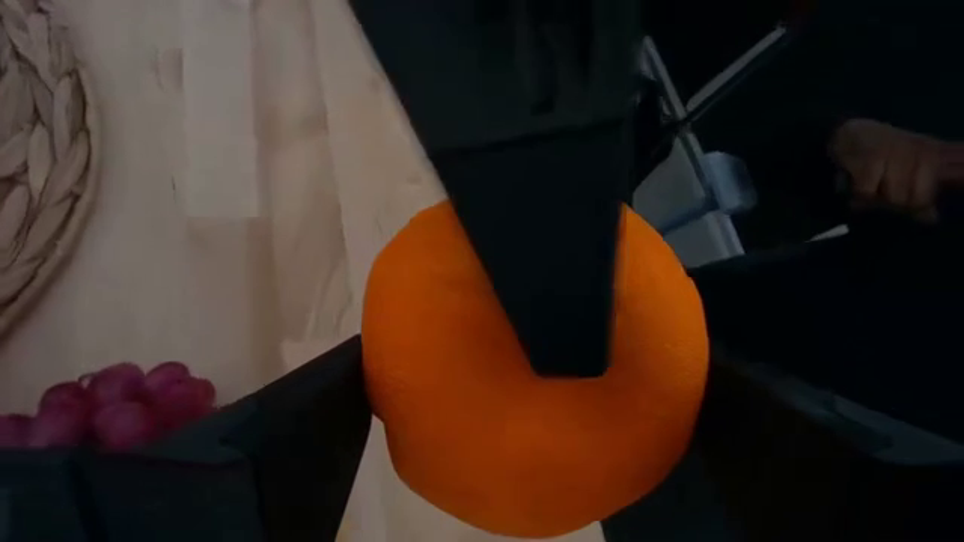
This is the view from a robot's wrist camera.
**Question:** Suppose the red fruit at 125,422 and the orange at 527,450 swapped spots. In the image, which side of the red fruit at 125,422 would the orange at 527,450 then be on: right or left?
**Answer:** left

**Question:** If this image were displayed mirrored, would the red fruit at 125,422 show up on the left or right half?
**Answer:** right

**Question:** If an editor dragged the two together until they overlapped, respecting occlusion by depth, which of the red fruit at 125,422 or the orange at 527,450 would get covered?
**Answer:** the red fruit

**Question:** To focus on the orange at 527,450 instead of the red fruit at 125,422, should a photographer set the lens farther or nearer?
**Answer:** nearer

